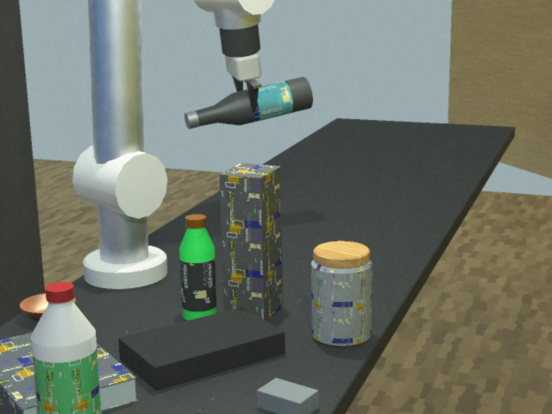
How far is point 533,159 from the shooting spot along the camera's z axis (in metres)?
6.01

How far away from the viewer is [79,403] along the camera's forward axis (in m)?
1.03

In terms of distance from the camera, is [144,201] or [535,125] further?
[535,125]

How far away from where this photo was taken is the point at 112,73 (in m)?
1.45

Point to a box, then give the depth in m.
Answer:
[200,348], 1.222 m

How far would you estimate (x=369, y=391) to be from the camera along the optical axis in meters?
3.19

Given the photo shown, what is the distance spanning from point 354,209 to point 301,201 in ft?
0.41

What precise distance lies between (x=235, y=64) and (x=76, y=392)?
0.78 metres

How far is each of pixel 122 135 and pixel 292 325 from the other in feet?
1.31

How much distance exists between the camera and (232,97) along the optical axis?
5.544 ft

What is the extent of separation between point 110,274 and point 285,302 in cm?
28.3

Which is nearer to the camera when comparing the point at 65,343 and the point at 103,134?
the point at 65,343

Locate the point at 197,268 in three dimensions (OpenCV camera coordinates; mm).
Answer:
(-113, 88, 1367)

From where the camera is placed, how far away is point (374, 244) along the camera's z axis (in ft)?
5.65

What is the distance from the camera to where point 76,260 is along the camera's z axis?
453.4 centimetres

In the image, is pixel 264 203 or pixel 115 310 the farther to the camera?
pixel 115 310

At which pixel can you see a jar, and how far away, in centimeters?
(341,294), 126.4 centimeters

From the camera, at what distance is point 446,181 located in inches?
84.60

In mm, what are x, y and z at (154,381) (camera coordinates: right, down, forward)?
(-149, 215, 1175)
